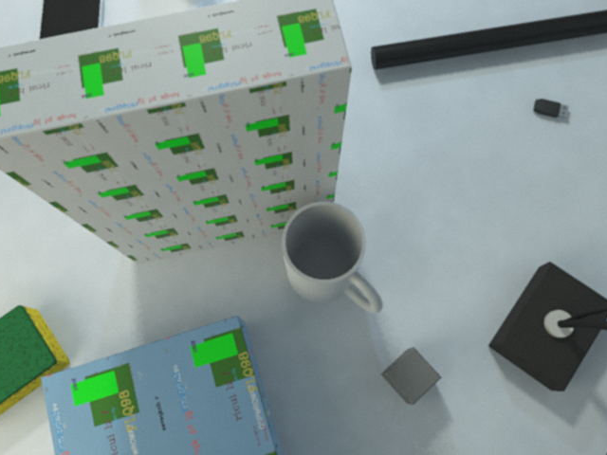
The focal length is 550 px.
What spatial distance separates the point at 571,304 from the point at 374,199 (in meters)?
0.21

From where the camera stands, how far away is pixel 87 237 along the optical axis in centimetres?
56.4

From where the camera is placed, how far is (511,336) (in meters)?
0.50

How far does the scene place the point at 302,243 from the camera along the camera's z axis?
0.55 meters

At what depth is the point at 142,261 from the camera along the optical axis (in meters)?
0.55

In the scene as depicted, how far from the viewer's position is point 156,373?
0.47 meters

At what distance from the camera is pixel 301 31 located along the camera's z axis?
291 millimetres

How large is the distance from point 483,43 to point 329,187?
0.904ft

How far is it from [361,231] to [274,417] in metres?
0.20

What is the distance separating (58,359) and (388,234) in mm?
338

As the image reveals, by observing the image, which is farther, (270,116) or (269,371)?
(269,371)

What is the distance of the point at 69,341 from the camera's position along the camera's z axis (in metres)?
0.54

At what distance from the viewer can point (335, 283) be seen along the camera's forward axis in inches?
17.53

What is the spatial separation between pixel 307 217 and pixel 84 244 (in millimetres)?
244

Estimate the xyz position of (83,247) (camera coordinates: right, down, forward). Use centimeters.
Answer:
(-22.5, 2.1, 56.1)

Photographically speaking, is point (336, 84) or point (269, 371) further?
point (269, 371)

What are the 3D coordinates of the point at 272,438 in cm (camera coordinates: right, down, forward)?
(-2.5, 17.3, 45.1)

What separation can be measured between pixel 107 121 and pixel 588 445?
495mm

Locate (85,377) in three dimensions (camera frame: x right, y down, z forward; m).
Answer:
(-0.185, 0.127, 0.464)

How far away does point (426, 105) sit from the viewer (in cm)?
60.0
